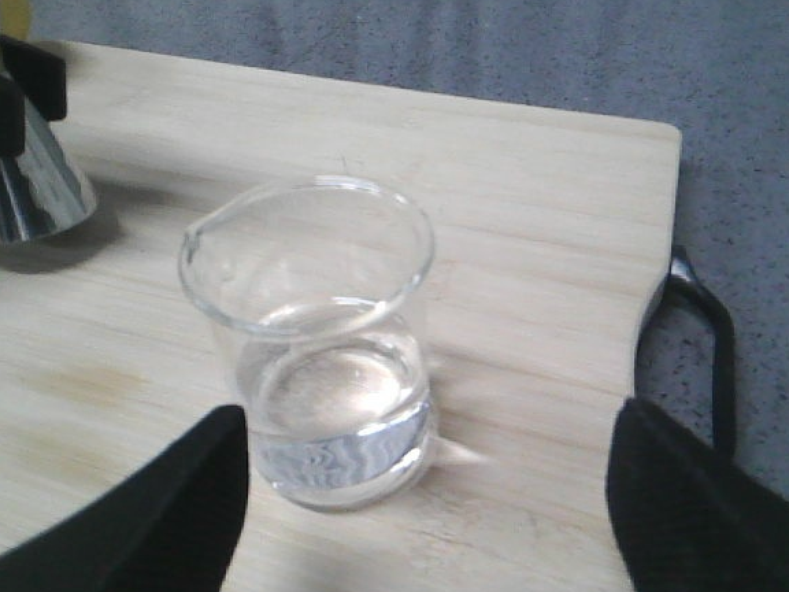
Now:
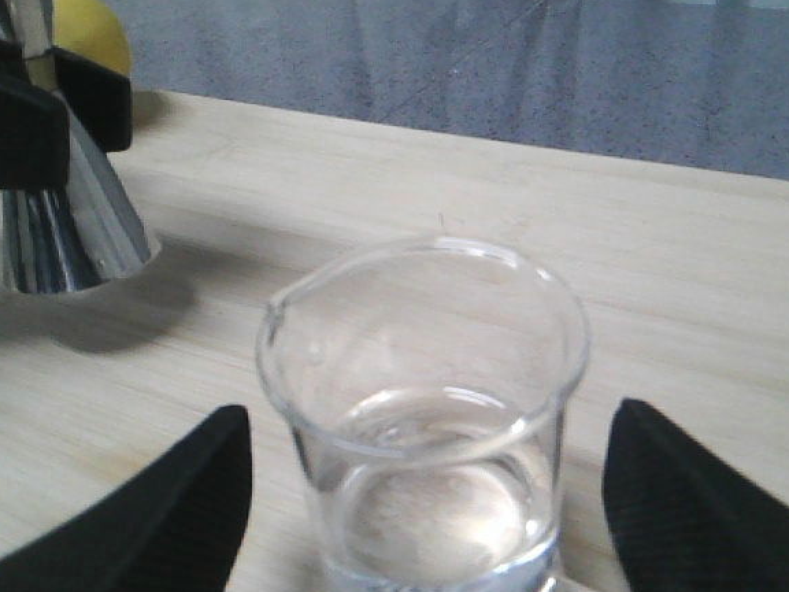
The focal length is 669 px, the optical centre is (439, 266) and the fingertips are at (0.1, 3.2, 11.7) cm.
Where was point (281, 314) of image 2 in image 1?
[196, 240]
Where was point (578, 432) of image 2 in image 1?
[455, 332]
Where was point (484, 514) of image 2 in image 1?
[371, 390]
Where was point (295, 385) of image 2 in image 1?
[213, 296]
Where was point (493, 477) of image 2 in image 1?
[379, 364]
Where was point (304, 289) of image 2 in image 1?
[215, 221]
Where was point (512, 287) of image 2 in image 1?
[378, 212]
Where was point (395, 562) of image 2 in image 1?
[303, 428]
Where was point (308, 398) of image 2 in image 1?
[225, 306]
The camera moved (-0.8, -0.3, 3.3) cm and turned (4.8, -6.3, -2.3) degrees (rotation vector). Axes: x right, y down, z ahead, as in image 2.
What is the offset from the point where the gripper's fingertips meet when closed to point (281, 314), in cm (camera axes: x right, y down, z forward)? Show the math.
Same point in image 1: (196, 240)
Lens distortion: small
Without the rotation = (196, 240) rotated by (-4.8, 6.3, 2.3) degrees = (277, 288)
Parallax in y = 288 - 314 = -26 px
Pixels from centre = 288 - 266 = 22 px
Depth = (focal length * move down - pixels from centre * move ahead) / parallax = (669 * (-0.3) - 22 * 3.3) / (-26) = (-200.7 - 72.6) / (-26) = -273.3 / (-26) = 10.5 cm
Right of the camera = (x - centre x) * depth / focal length = (281 - 439) * 10.5 / 669 = -2.5 cm
Down from the camera = (y - centre y) * depth / focal length = (314 - 266) * 10.5 / 669 = 0.8 cm
Offset = (right, down, depth) - fingertips = (-2.5, 0.8, 10.5) - (0.1, 3.2, 11.7) = (-2.6, -2.4, -1.2) cm
Would closing now pinch that exact spot? no
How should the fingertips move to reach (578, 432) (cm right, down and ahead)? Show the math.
Same point in image 1: (455, 332)
Lens distortion: small
Without the rotation = (455, 332) rotated by (-4.8, 6.3, 2.3) degrees = (526, 392)
Parallax in x = 526 - 578 = -52 px
Pixels from centre = 526 - 439 = 87 px
Depth = (focal length * move right - pixels from centre * move ahead) / parallax = (669 * (-0.8) - 87 * 3.3) / (-52) = (-535.2 - 287.1) / (-52) = -822.3 / (-52) = 15.8 cm
Right of the camera = (x - centre x) * depth / focal length = (578 - 439) * 15.8 / 669 = 3.3 cm
Down from the camera = (y - centre y) * depth / focal length = (432 - 266) * 15.8 / 669 = 3.9 cm
Offset = (right, down, depth) - fingertips = (3.3, 3.9, 15.8) - (0.1, 3.2, 11.7) = (3.2, 0.7, 4.1) cm
Would closing now pinch that exact spot? no
